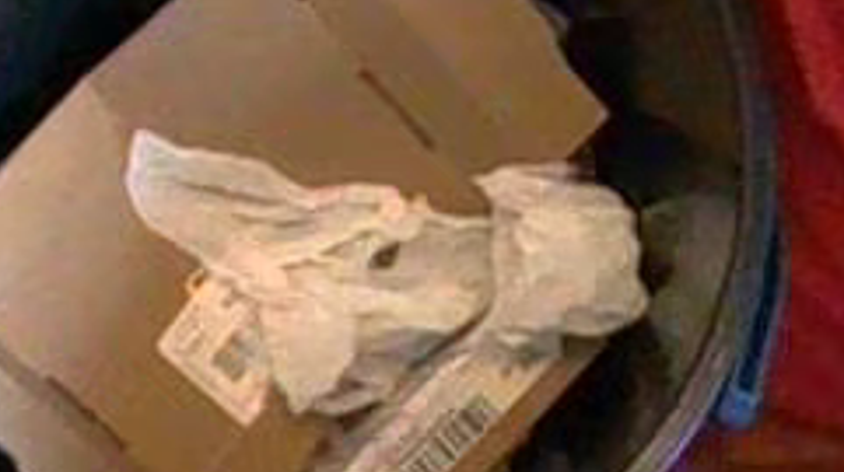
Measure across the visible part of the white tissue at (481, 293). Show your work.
Actual size ~ 17.2 cm
Opposite edges: (206, 270), (646, 307)
Size in pixels = sqrt((646 - 206)**2 + (307 - 270)**2) = 442 px
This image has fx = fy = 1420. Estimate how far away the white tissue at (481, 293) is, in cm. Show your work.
Distance = focal length * actual size / size in pixels = 1420 * 17.2 / 442 = 55.3 cm
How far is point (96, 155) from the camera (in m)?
0.536
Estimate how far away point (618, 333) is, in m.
0.528
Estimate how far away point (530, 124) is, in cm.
52.2
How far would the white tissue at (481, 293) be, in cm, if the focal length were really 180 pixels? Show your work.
Distance = focal length * actual size / size in pixels = 180 * 17.2 / 442 = 7.0 cm
